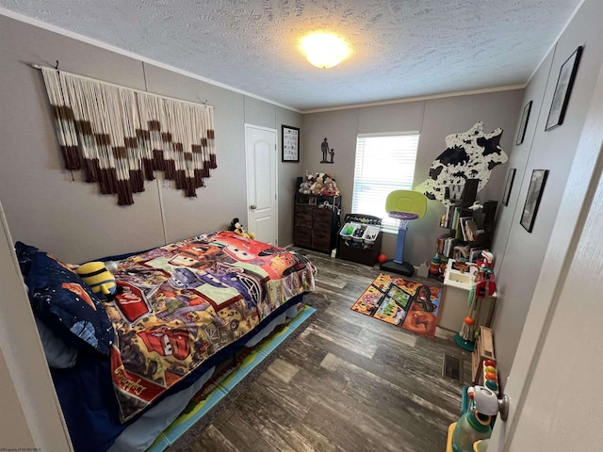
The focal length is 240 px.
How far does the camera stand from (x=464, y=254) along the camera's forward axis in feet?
9.41

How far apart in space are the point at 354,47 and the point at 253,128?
6.33 ft

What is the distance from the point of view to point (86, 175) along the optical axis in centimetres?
202

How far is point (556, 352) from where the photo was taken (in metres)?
0.48

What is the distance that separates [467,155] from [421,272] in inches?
67.3

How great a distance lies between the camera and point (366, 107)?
12.1 ft

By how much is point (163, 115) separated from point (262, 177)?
159 centimetres

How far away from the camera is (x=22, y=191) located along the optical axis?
174 centimetres

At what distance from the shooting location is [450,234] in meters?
3.30

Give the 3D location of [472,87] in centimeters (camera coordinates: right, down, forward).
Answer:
(202, -165, 280)

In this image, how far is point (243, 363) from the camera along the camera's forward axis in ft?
6.40

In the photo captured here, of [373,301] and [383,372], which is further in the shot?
[373,301]

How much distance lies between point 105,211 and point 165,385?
169 cm

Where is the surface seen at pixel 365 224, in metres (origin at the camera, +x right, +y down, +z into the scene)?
(1.07, -0.02, 3.97)

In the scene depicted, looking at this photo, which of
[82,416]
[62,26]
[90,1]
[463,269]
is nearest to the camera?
[82,416]

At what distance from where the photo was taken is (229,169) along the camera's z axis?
3.22 metres

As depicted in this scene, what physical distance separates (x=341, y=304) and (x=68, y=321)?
2336 millimetres

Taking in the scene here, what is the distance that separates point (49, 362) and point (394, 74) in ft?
10.9

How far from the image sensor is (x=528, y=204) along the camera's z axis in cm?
151

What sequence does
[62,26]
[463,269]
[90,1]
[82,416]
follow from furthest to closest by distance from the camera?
[463,269]
[62,26]
[90,1]
[82,416]

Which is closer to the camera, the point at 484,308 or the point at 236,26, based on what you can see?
the point at 236,26

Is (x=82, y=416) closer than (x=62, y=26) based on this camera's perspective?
Yes

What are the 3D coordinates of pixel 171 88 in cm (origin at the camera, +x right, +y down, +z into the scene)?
(-137, -144, 247)
